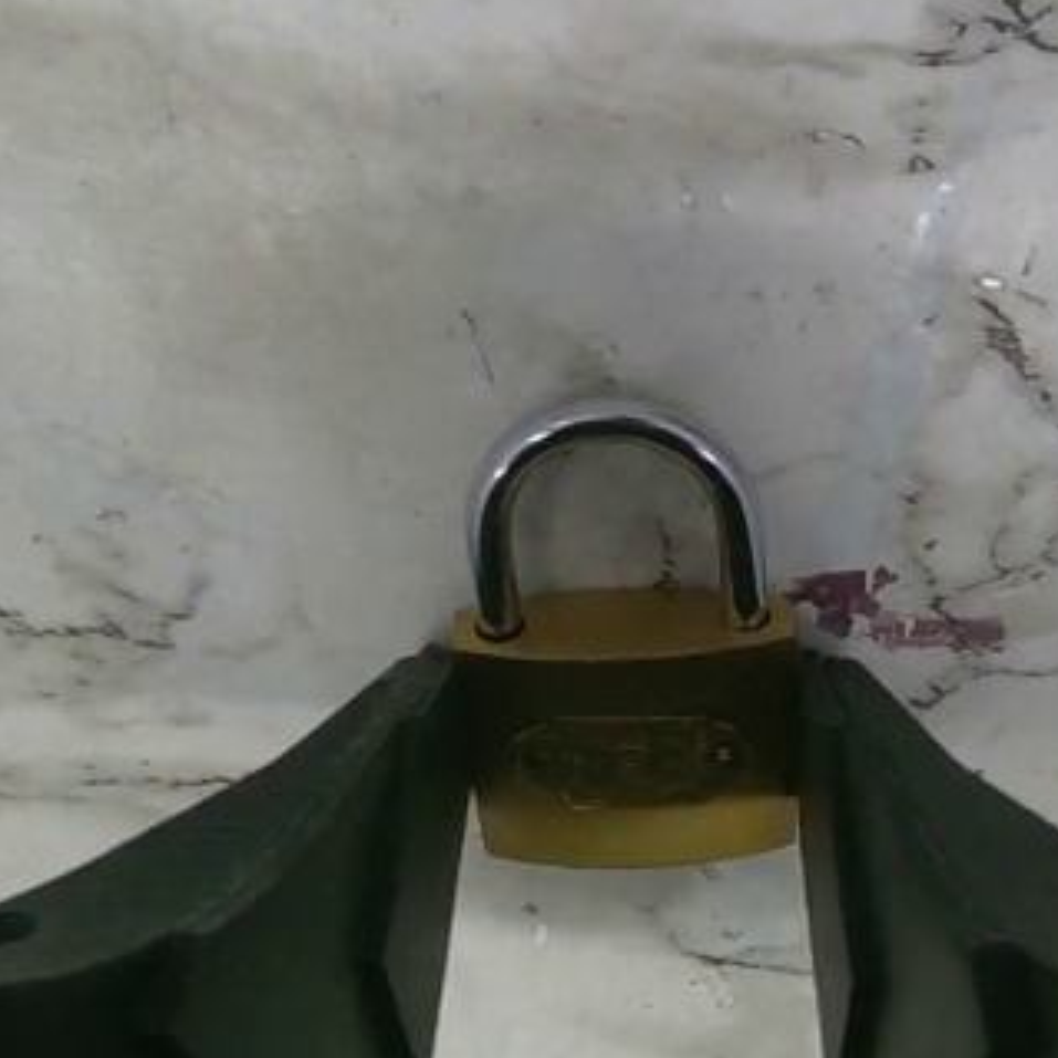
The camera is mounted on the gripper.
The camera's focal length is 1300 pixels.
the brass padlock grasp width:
3.7cm.
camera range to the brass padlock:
13.8cm.
